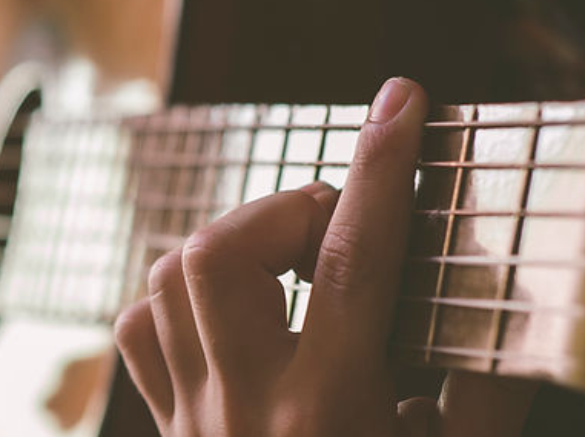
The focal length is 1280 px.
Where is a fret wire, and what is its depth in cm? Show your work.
Position in the image: (513, 247)
Endpoints: (492, 370), (541, 106)
Size in pixels = sqrt((541 - 492)^2 + (370 - 106)^2) = 269 px
True size ≈ 4.1 cm
Distance = focal length * true size / size in pixels = 1280 * 4.1 / 269 = 19.5 cm
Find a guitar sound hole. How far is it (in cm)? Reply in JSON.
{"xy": [2, 210], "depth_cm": 39.2}
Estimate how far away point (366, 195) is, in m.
0.201
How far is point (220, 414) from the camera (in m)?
0.212
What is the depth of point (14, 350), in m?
0.375
